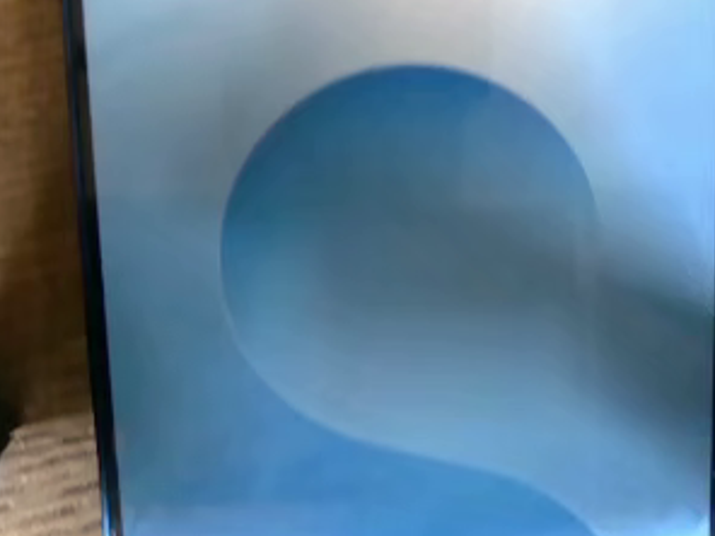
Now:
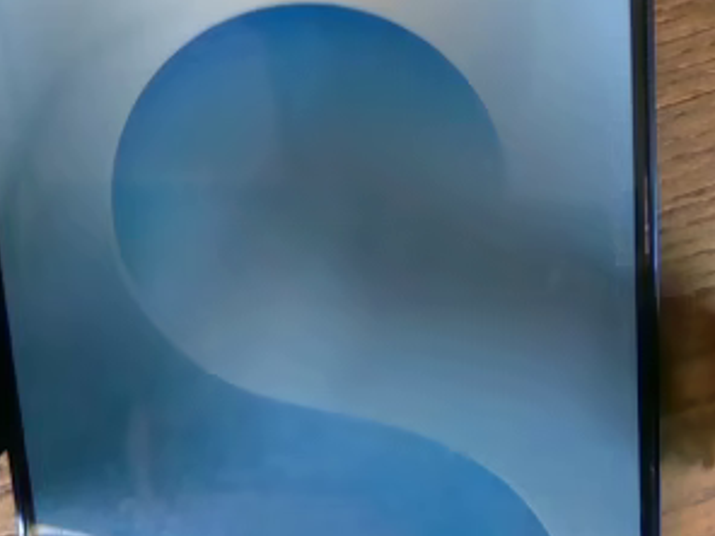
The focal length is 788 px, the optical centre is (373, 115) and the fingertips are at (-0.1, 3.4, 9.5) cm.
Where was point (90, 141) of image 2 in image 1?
[203, 188]
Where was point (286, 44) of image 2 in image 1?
[398, 104]
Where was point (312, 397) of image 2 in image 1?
[395, 433]
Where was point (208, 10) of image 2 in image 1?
[327, 69]
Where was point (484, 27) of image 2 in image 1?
[585, 90]
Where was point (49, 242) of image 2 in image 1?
[154, 285]
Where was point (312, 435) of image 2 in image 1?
[381, 466]
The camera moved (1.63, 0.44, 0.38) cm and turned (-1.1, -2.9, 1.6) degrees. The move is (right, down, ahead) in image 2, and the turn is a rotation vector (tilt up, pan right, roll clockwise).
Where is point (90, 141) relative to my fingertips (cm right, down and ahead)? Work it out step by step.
In image 1: (203, 188)
Lens distortion: small
With the camera's turn undone = (203, 188) rotated by (1.1, 2.9, -1.6) degrees = (246, 176)
Disparity in x = 246 − 90 = 156 px
Pixels from centre = 246 − 373 = -127 px
Depth = (focal length × move right − pixels from centre × move ahead) ÷ disparity = (788 × 1.63 − (-127) × 0.38) ÷ 156 = (1284.44 − (-48.26)) ÷ 156 = 1332.7 ÷ 156 = 8.5 cm
Right of the camera = (x − centre x) × depth ÷ focal length = (90 − 373) × 8.5 ÷ 788 = -3.1 cm
Down from the camera = (y − centre y) × depth ÷ focal length = (141 − 115) × 8.5 ÷ 788 = 0.3 cm
From the fingertips = (right, down, depth) − fingertips = (-3.1, 0.3, 8.5) − (-0.1, 3.4, 9.5) = (-3.0, -3.1, -1.0) cm
Between the fingers? no
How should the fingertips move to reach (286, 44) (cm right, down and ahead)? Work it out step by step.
In image 1: (398, 104)
Lens distortion: small
With the camera's turn undone = (398, 104) rotated by (1.1, 2.9, -1.6) degrees = (438, 88)
Disparity in x = 438 − 286 = 152 px
Pixels from centre = 438 − 373 = 65 px
Depth = (focal length × move right − pixels from centre × move ahead) ÷ disparity = (788 × 1.63 − 65 × 0.38) ÷ 152 = (1284.44 − 24.7) ÷ 152 = 1259.74 ÷ 152 = 8.3 cm
Right of the camera = (x − centre x) × depth ÷ focal length = (286 − 373) × 8.3 ÷ 788 = -0.9 cm
Down from the camera = (y − centre y) × depth ÷ focal length = (44 − 115) × 8.3 ÷ 788 = -0.7 cm
From the fingertips = (right, down, depth) − fingertips = (-0.9, -0.7, 8.3) − (-0.1, 3.4, 9.5) = (-0.8, -4.1, -1.2) cm
Between the fingers? no
